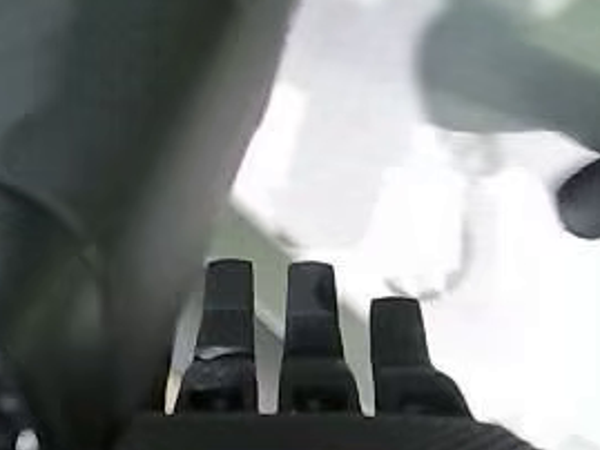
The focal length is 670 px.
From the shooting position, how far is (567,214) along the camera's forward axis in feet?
1.945

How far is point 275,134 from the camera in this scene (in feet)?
2.234

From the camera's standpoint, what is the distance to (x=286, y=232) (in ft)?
2.225

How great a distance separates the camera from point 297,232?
0.674 m
